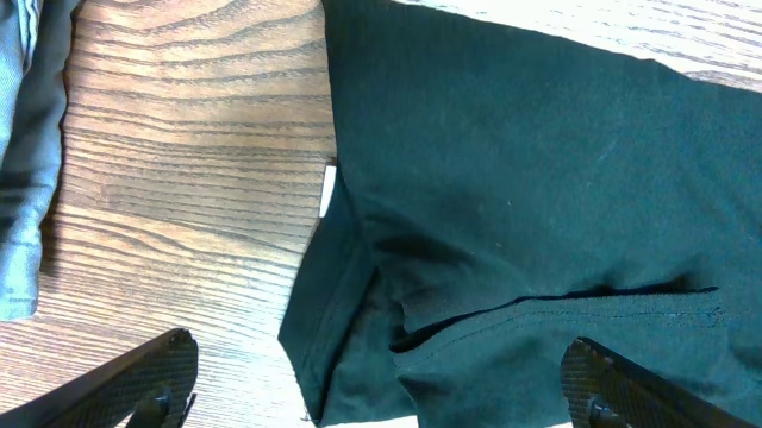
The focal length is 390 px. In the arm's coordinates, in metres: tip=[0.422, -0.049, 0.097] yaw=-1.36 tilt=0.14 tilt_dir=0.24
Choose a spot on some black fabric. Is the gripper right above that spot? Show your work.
Black fabric: at (549, 190)
Going straight down, the gripper lands at: (382, 226)
Gap right in the image ≈ 0.075 m
Gap up in the image ≈ 0.020 m
Image right, in the arm's axes = (cos(yaw), sin(yaw)) = (cos(-1.36), sin(-1.36)) = (0.209, -0.978)
Image up, in the arm's axes = (-sin(yaw), cos(yaw)) = (0.978, 0.209)
Move = gap right · image right + gap up · image up = 0.075 · (0.209, -0.978) + 0.020 · (0.978, 0.209) = (0.035, -0.069) m
Target = tip + move = (0.422, -0.049) + (0.035, -0.069) = (0.457, -0.118) m
Length of the move = √(0.035² + (-0.069)²) = 0.077 m
Lined up (within 0.02 m)? 0.077 ≥ 0.02, so no
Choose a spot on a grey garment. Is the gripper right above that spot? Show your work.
Grey garment: at (45, 51)
Going straight down, the gripper lands at: (382, 226)
Gap right in the image ≈ -0.140 m
Gap up in the image ≈ 0.076 m
Image right, in the arm's axes = (cos(yaw), sin(yaw)) = (cos(-1.36), sin(-1.36)) = (0.209, -0.978)
Image up, in the arm's axes = (-sin(yaw), cos(yaw)) = (0.978, 0.209)
Move = gap right · image right + gap up · image up = -0.140 · (0.209, -0.978) + 0.076 · (0.978, 0.209) = (0.045, 0.153) m
Target = tip + move = (0.422, -0.049) + (0.045, 0.153) = (0.467, 0.104) m
Length of the move = √(0.045² + 0.153²) = 0.159 m
Lined up (within 0.02 m)? 0.159 ≥ 0.02, so no
